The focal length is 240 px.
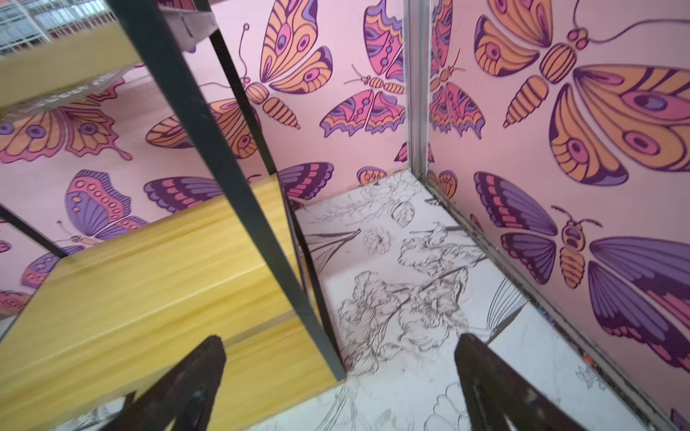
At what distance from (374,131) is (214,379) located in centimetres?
51.3

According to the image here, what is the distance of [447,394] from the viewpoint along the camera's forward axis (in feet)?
0.884

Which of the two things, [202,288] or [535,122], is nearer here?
[202,288]

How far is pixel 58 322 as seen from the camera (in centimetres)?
22.6

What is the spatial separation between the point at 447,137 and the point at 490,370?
463 mm

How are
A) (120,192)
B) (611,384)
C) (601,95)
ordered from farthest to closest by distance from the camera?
(120,192)
(611,384)
(601,95)

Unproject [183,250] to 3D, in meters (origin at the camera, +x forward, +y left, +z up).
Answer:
(0.259, 0.166, -0.039)

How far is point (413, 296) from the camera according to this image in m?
0.354

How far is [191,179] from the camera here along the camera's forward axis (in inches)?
19.23

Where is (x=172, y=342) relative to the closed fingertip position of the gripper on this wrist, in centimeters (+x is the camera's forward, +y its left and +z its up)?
(9.2, 12.9, -4.4)

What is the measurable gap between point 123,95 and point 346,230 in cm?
42.8

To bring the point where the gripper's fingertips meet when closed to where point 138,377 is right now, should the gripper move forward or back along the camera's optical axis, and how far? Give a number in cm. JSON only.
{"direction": "forward", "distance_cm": 7.9}

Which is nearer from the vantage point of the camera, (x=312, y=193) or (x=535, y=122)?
(x=535, y=122)

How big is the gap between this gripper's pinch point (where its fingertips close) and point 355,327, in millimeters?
267

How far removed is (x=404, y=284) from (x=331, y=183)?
0.955 feet

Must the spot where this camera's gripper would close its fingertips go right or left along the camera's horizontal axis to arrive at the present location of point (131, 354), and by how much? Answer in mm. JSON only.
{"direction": "left", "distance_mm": 160}

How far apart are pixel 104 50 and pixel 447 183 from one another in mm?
535

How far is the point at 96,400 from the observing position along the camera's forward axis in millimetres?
171

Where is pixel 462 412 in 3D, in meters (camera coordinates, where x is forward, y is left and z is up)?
(0.256, -0.132, -0.199)

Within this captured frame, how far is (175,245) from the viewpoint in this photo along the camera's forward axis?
268 millimetres

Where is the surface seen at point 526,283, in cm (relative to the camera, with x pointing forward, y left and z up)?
(35.0, -27.2, -9.8)

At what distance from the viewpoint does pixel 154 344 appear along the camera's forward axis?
0.619ft

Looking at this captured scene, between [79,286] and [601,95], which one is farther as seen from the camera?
[79,286]

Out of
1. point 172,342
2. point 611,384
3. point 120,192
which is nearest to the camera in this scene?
point 172,342

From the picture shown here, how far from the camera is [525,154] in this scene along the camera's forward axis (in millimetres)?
311

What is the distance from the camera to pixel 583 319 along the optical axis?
30.3 centimetres
